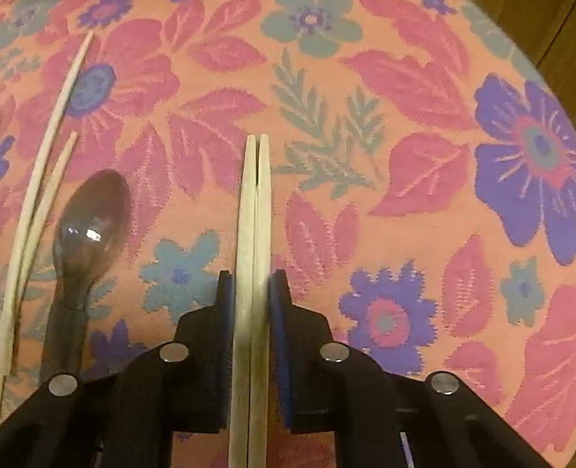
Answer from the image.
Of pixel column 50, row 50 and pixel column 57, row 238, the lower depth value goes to pixel column 57, row 238.
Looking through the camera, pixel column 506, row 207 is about 0.148 metres away.
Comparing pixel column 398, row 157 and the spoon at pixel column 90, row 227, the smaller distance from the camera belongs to the spoon at pixel column 90, row 227.
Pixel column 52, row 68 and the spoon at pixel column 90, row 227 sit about 0.119 metres from each other.
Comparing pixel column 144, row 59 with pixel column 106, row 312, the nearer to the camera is pixel column 106, row 312.
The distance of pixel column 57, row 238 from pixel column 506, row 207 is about 0.205 metres.
